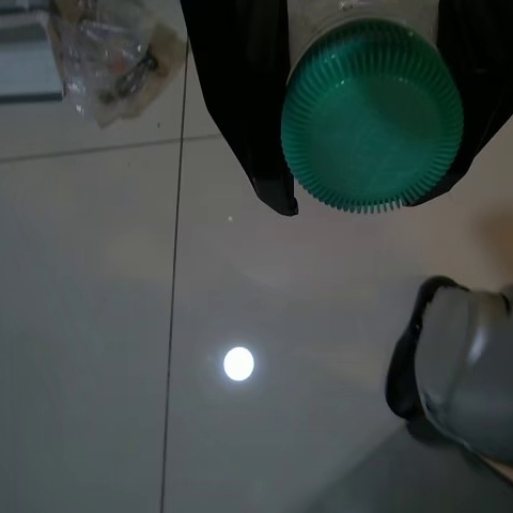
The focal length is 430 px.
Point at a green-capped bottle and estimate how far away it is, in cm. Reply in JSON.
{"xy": [373, 112], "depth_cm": 6.7}
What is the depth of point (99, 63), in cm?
59.8
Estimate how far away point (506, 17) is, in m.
0.064
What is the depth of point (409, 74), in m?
0.064
